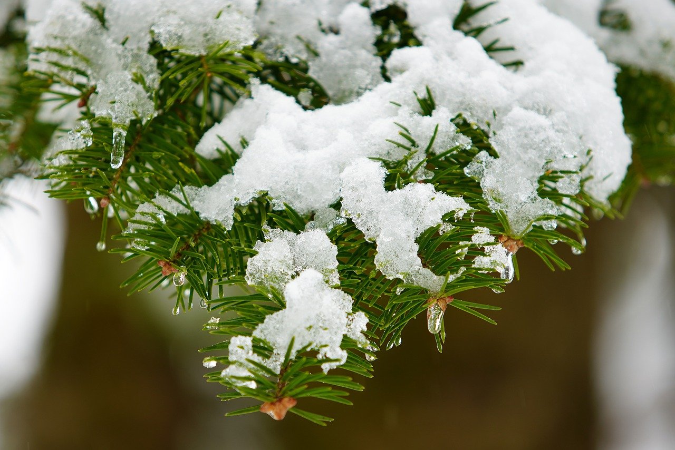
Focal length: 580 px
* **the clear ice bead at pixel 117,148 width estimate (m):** 0.004
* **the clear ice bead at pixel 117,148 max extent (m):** 0.015
